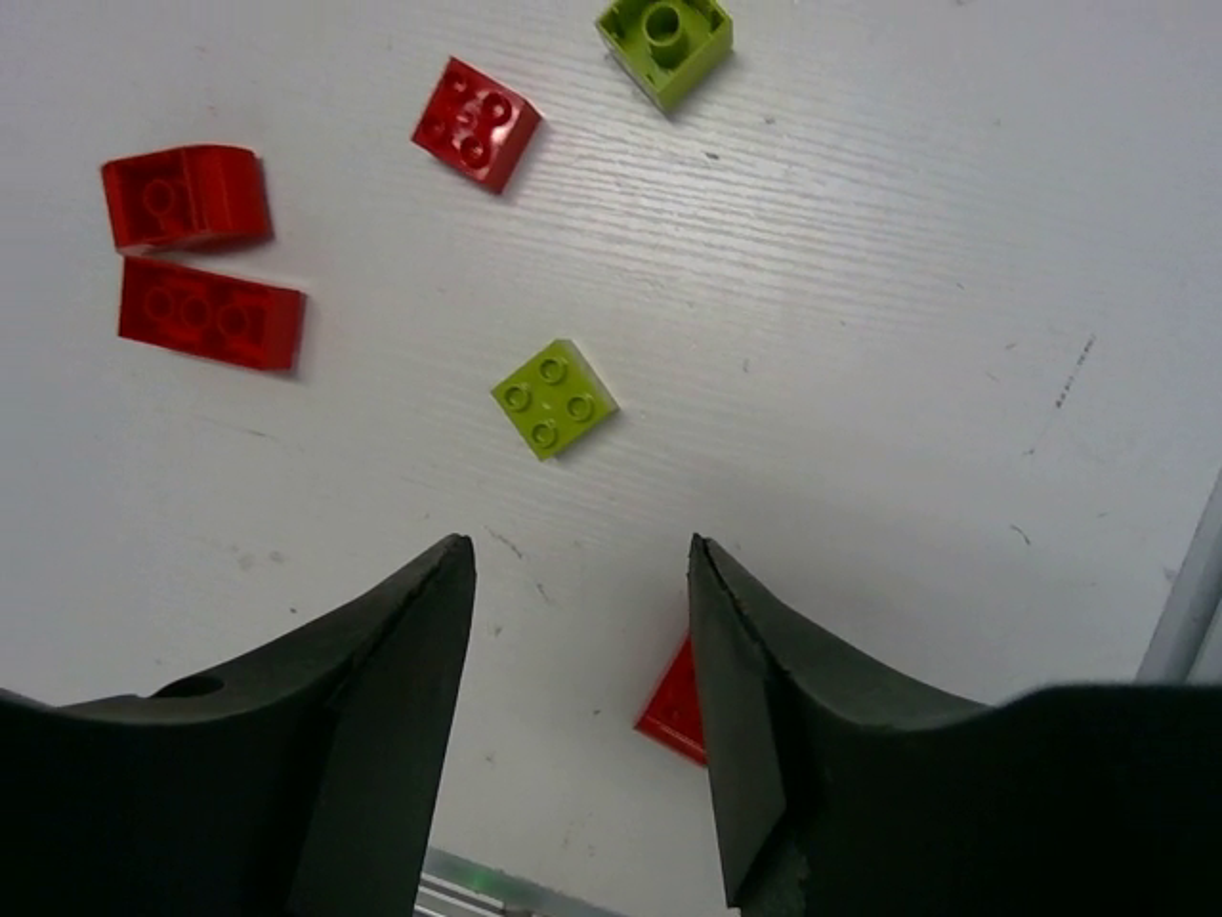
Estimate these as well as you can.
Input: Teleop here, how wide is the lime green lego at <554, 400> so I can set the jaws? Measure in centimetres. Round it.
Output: 3 cm
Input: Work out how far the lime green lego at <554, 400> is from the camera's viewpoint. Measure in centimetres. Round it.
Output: 26 cm
